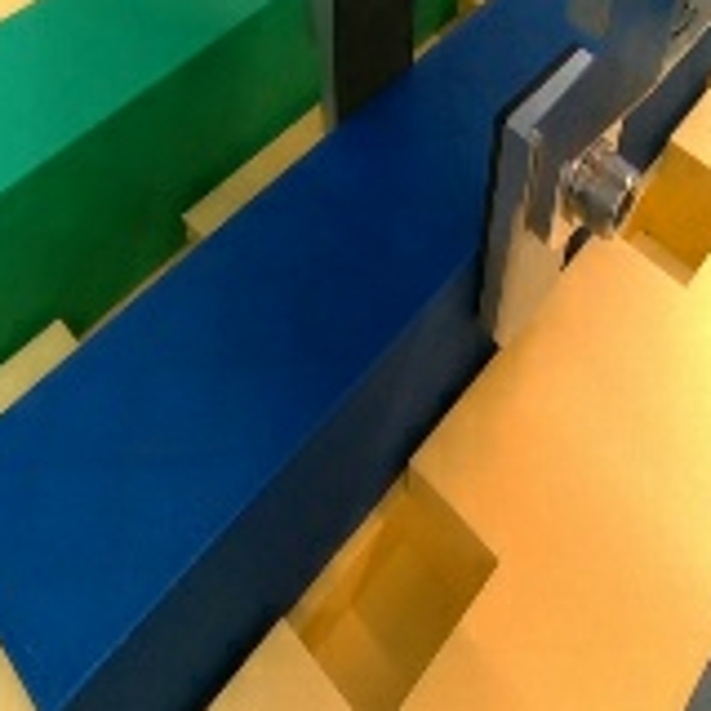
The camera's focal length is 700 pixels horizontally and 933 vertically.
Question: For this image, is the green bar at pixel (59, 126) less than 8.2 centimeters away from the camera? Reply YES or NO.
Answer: NO

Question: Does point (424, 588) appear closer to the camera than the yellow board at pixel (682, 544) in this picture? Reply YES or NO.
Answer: NO

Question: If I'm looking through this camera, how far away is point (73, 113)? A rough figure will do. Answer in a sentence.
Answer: Point (73, 113) sits about 14 centimeters away.

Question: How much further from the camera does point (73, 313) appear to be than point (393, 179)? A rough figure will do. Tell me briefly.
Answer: Approximately 3 centimeters.

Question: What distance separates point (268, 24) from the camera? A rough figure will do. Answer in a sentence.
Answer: Its depth is about 16 centimeters.

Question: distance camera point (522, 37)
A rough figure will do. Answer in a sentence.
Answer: That's 15 centimeters.

